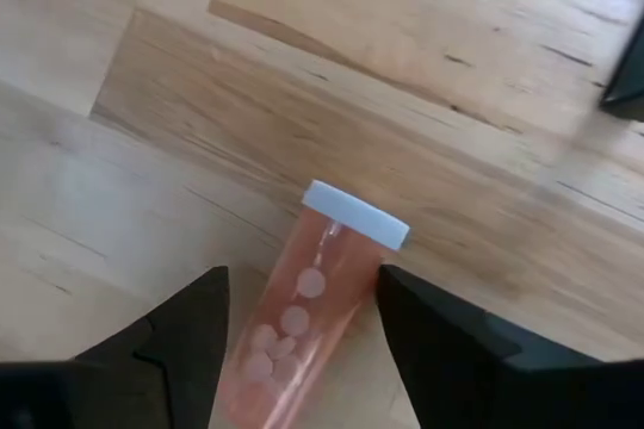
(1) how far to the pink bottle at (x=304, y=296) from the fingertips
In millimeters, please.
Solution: 6 mm
